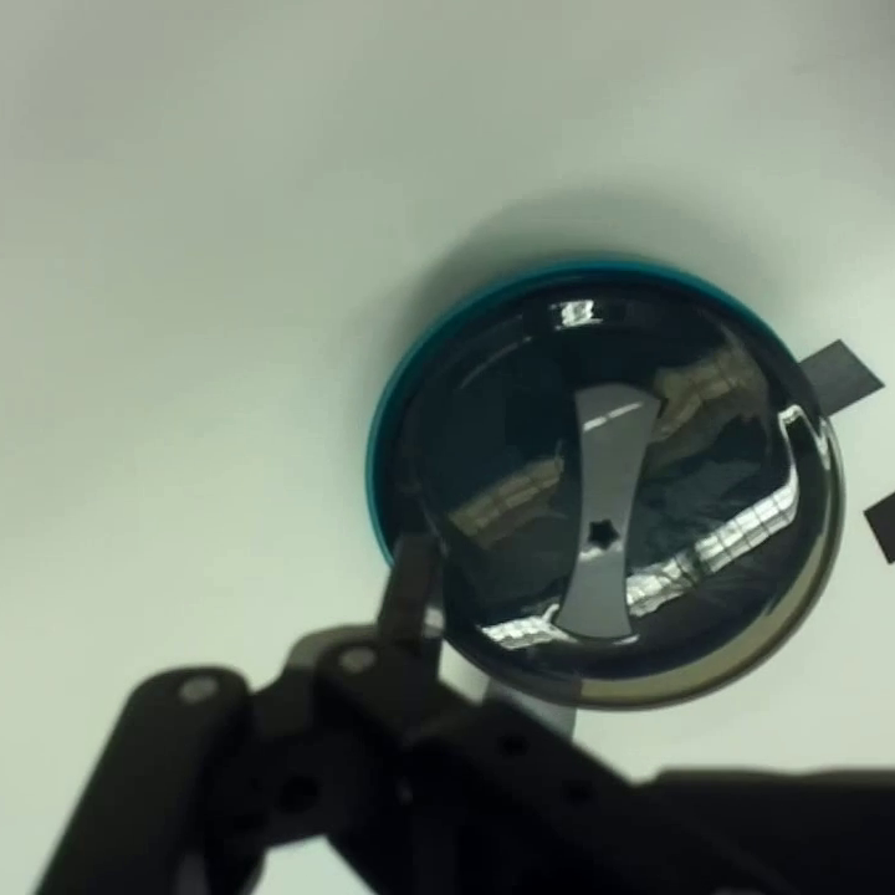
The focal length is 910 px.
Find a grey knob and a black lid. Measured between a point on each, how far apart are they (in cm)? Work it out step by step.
Grey knob: pixel (610, 499), depth ≈ 22.7 cm
Black lid: pixel (504, 423), depth ≈ 22.4 cm
Gap in the image plane ≈ 3.3 cm
Depth gap = 22.7 - 22.4 = 0.3 cm
Distance = √(gap in the image plane² + depth gap²) = √(3.3² + 0.3²) = 3.3 cm
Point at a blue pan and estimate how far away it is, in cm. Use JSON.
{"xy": [376, 479], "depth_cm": 23.0}
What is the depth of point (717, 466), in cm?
22.4
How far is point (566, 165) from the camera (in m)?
0.22
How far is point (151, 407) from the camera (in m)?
0.25
